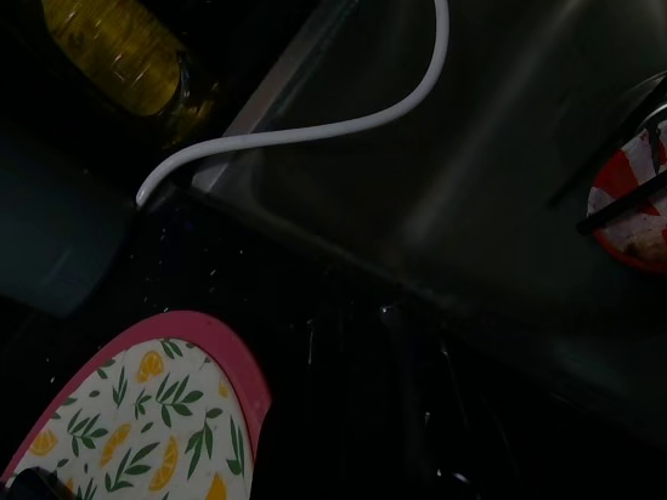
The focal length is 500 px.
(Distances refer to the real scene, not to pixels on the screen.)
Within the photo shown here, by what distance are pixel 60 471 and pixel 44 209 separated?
0.16 m

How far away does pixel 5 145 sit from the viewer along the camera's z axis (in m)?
0.28

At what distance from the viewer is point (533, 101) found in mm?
449

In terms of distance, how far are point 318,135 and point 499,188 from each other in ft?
0.57

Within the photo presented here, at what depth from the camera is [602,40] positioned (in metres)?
0.45

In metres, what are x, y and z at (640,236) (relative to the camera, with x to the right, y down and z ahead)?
(0.189, -0.009, 0.299)

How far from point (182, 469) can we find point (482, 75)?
0.42m

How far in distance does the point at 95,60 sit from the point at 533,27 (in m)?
0.40

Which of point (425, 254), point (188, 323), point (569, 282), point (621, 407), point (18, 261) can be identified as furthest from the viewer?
point (425, 254)

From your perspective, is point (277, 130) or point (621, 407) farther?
point (277, 130)

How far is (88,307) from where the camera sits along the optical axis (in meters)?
0.32

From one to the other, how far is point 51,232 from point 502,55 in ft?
1.36

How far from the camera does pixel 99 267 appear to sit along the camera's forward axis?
1.047 feet

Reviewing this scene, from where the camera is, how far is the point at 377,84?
39.6cm

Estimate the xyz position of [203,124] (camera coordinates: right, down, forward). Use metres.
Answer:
(-0.104, -0.101, 0.385)

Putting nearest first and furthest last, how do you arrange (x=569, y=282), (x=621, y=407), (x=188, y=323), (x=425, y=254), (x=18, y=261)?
(x=621, y=407) < (x=188, y=323) < (x=18, y=261) < (x=569, y=282) < (x=425, y=254)

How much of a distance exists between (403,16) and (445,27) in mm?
36

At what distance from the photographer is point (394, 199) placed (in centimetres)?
43.1

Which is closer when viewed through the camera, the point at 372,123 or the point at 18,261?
the point at 18,261

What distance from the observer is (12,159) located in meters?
0.28

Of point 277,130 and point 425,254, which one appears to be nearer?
point 277,130

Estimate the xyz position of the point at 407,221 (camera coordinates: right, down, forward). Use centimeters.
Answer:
(6.7, -2.6, 44.1)

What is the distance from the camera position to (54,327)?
348 millimetres
